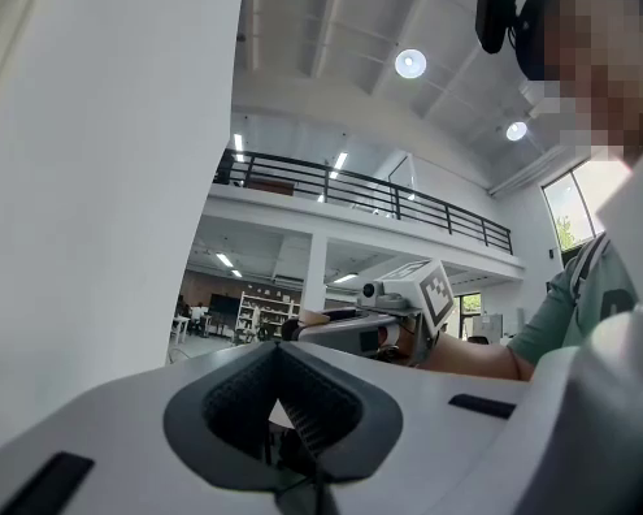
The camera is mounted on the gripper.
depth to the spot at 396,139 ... 363 centimeters
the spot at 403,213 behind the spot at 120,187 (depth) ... 290 centimeters
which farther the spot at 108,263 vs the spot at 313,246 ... the spot at 313,246
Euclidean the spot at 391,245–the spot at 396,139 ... 252 centimeters
